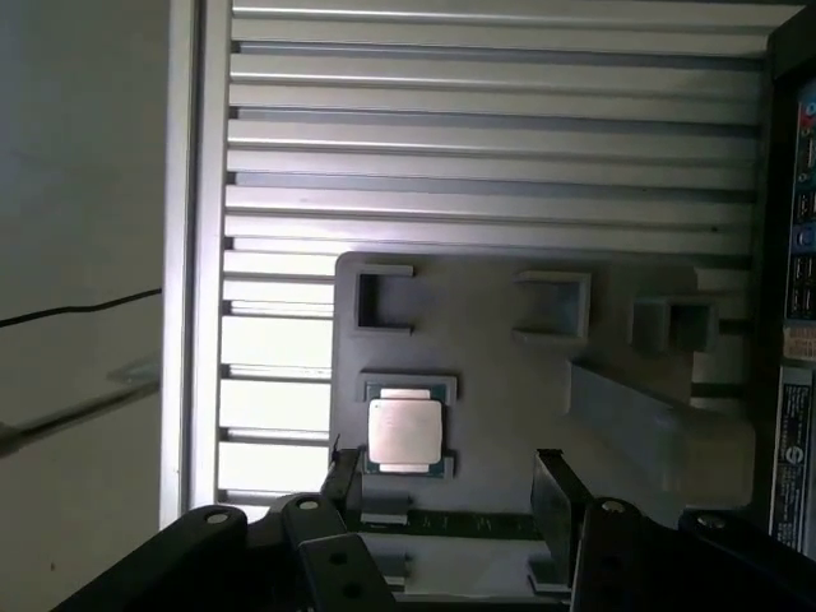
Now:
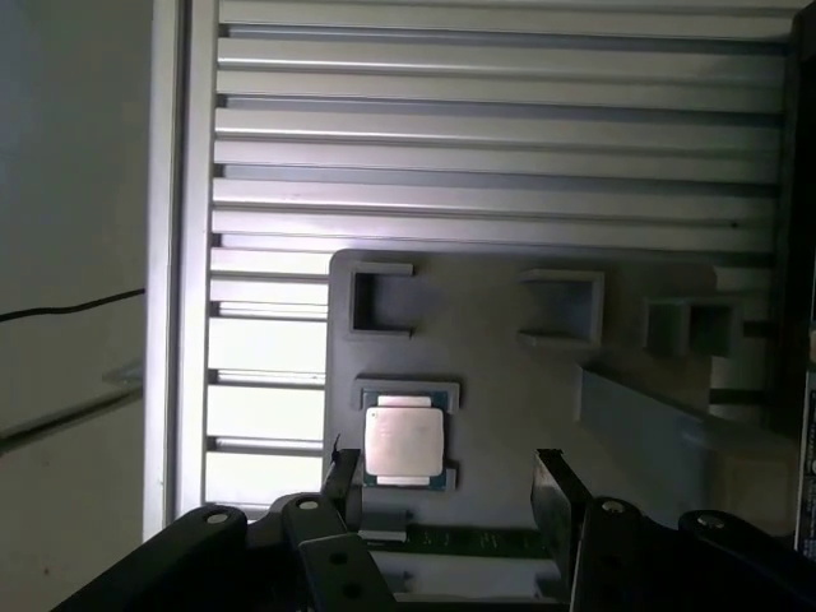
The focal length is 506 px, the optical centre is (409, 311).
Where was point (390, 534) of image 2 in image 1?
[392, 518]
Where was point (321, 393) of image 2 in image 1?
[328, 386]
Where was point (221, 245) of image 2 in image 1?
[233, 248]
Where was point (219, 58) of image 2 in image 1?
[232, 72]
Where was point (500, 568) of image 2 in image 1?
[495, 550]
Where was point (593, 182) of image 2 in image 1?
[582, 189]
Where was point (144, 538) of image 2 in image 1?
[160, 525]
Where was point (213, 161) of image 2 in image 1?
[226, 169]
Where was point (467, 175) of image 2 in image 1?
[464, 182]
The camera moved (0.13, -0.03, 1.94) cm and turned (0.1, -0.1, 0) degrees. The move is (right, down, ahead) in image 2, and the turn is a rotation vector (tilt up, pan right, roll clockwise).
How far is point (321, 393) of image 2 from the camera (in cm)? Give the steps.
Match in image 1: (328, 386)
Lens distortion: small
Without the rotation = (328, 386) rotated by (-0.1, 0.1, 0) degrees = (329, 387)
Shift in x = 329 − 321 = 8 px, too small to triangulate
Depth by eye ≈ 29.2 cm
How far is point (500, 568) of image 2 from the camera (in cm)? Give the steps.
Match in image 1: (495, 550)
Lens distortion: small
Without the rotation = (495, 550) rotated by (-0.1, 0.1, 0) degrees = (496, 551)
Shift in y = 551 − 568 = -17 px
Pixels from centre = 551 − 311 = 240 px
Depth = (focal length × move down − pixels from centre × move ahead) ÷ shift = (506 × (-0.03) − 240 × 1.94) ÷ (-17) = (-15.18 − 465.6) ÷ (-17) = -480.78 ÷ (-17) = 28.3 cm
